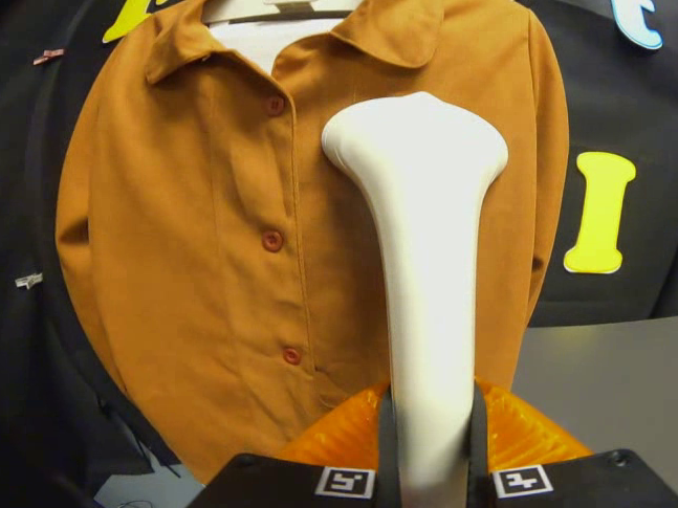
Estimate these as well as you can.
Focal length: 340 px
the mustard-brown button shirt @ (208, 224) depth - 22.8 cm
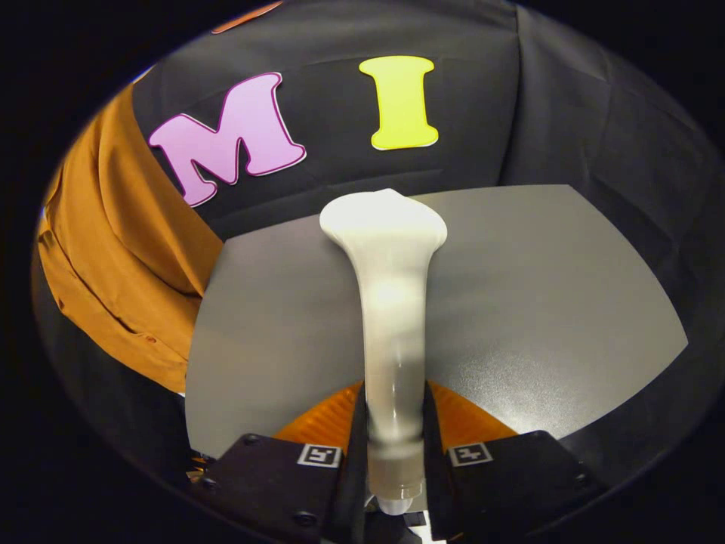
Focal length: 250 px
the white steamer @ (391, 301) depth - 15.9 cm
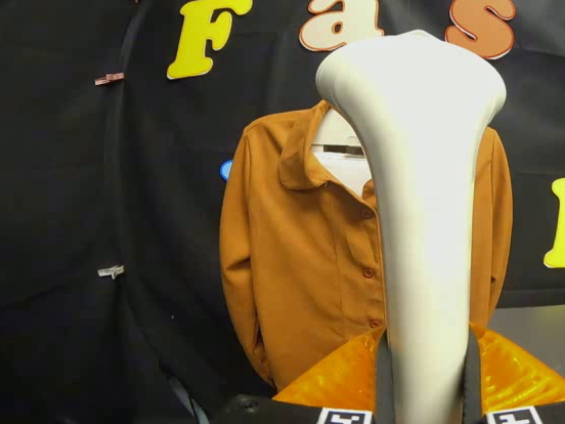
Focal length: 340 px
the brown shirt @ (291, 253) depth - 48.2 cm
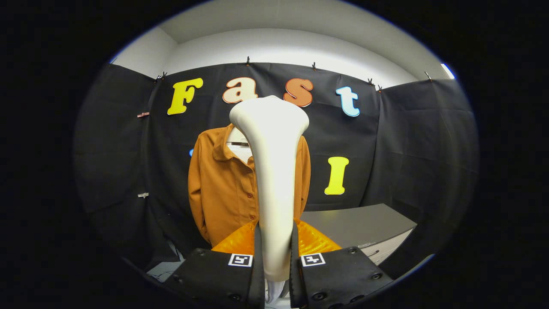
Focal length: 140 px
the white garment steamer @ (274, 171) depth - 11.3 cm
